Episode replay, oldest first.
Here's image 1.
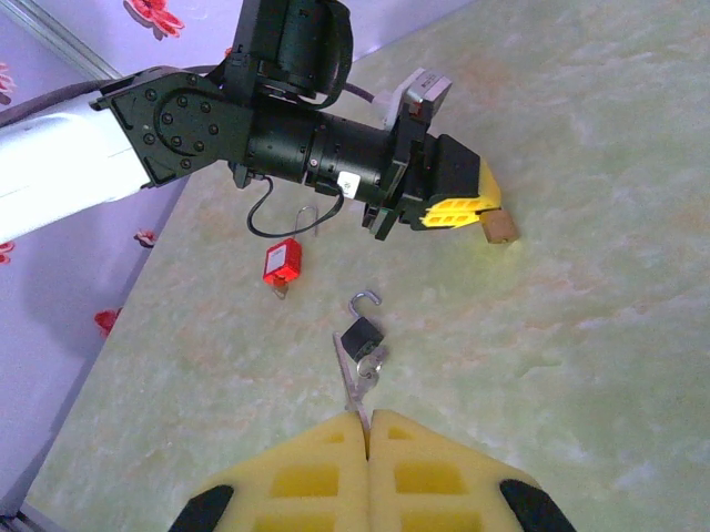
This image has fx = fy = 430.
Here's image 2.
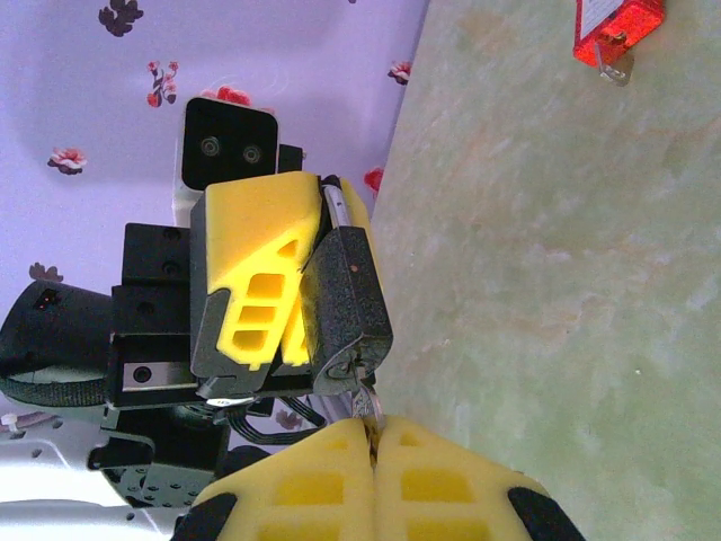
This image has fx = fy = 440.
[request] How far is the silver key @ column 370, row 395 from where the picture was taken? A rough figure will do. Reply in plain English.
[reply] Looks like 9 centimetres.
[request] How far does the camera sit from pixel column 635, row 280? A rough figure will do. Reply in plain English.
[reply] Estimated at 19 centimetres.
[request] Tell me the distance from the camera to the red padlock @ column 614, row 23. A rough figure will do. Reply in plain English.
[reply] The camera is 22 centimetres from the red padlock @ column 614, row 23.
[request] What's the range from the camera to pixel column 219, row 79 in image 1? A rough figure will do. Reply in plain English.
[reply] The depth is 29 centimetres.
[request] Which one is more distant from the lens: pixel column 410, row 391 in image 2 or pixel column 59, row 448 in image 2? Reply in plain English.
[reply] Pixel column 410, row 391 in image 2 is the more distant one.
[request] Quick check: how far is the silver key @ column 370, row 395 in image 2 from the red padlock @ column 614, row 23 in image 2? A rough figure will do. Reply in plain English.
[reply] Around 23 centimetres.
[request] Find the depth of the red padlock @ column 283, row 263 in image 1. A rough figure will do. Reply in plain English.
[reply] It's about 47 centimetres away.
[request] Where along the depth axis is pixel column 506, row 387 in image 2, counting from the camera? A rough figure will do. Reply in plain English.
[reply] That's 26 centimetres.
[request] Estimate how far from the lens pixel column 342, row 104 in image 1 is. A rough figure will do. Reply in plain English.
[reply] It's about 63 centimetres away.
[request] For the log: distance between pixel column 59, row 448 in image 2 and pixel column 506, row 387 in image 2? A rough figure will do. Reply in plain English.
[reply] I'd say 27 centimetres.
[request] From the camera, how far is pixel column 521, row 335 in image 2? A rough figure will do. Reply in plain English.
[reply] 26 centimetres.
